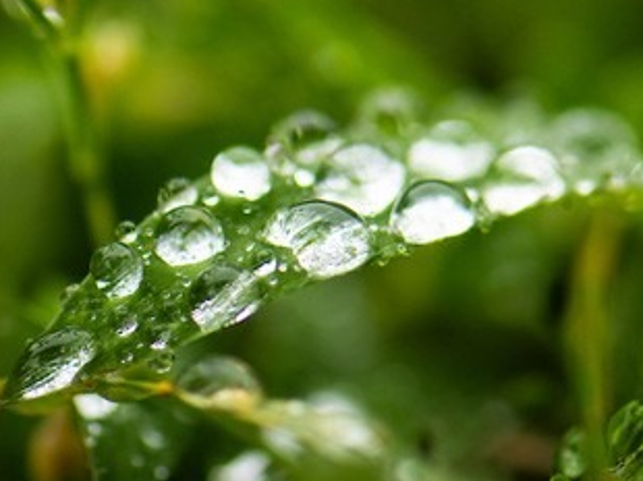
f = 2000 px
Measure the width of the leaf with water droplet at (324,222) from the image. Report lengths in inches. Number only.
0.3

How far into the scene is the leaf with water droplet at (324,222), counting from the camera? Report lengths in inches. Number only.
3.4

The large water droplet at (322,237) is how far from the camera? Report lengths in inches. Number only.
3.4

